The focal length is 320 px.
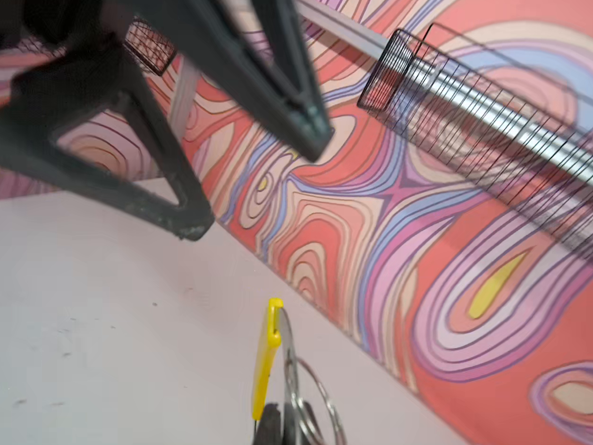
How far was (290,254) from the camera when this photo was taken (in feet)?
2.404

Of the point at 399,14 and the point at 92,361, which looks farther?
the point at 399,14

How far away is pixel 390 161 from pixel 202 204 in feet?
1.747

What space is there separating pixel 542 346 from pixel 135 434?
63.3 cm

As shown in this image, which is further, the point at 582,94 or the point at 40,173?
the point at 582,94

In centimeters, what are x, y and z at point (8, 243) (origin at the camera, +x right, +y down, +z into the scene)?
(-43.5, 2.9, 45.4)

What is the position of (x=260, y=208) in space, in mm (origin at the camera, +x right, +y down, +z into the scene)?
(-88, -30, 749)

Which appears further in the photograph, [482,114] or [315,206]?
[315,206]

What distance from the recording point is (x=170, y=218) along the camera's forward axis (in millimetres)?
122

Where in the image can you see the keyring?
(289,351)

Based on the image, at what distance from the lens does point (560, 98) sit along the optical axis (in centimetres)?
48.4

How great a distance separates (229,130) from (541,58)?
578 mm

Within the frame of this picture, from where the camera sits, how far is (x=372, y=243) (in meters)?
0.649

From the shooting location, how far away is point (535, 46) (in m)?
0.490

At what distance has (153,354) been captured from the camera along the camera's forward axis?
42.8 cm

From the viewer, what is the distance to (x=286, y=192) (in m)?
0.715

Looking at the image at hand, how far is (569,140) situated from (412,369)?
452 mm

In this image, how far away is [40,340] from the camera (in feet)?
1.218
